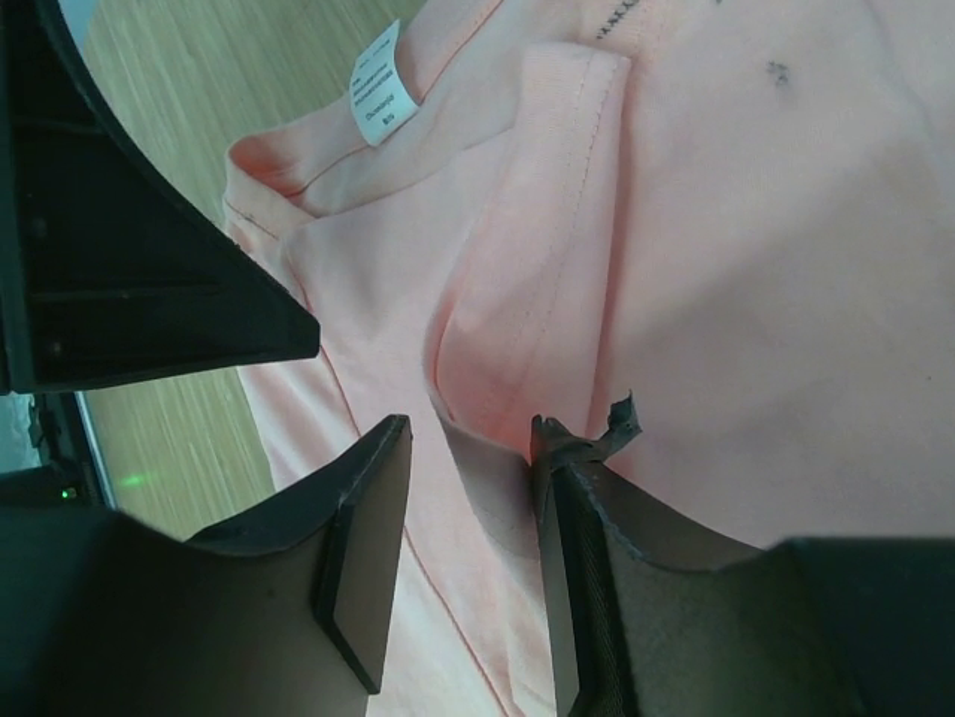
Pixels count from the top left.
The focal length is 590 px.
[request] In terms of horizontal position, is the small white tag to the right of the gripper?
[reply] no
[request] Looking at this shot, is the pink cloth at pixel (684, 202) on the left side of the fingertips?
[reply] no
